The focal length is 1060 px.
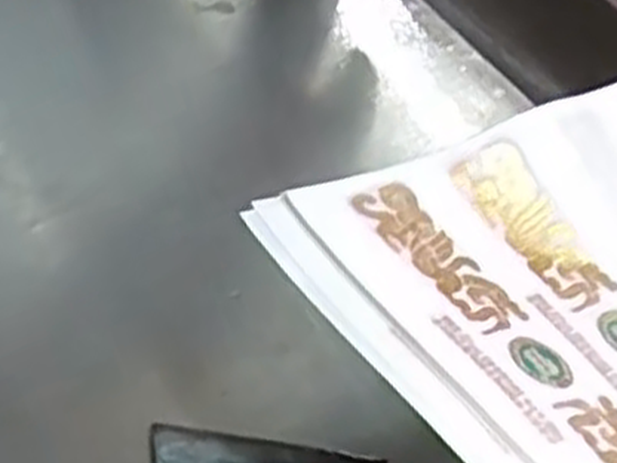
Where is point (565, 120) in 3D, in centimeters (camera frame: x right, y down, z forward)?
(10.2, -4.4, 43.8)

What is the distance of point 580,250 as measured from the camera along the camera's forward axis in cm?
40.8

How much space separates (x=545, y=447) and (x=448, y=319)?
0.052 metres

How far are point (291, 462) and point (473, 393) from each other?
0.087m

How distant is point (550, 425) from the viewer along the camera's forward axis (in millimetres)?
330

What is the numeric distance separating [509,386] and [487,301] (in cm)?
4.0

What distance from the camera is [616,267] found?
1.338 feet

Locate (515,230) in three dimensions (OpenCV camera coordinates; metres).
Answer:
(0.076, 0.000, 0.407)

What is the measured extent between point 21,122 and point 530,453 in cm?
31.1

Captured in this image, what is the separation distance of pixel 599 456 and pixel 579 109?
165 millimetres

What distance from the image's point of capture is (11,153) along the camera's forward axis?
0.501 m

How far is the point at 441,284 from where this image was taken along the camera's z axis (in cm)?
36.7

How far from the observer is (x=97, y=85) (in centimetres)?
54.6

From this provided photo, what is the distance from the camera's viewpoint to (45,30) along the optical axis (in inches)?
22.73

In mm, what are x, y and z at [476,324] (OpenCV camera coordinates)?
(55, 30, 357)

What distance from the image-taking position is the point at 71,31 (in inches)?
22.72

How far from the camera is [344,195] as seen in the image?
15.18 inches

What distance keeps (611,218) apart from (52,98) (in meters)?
0.278
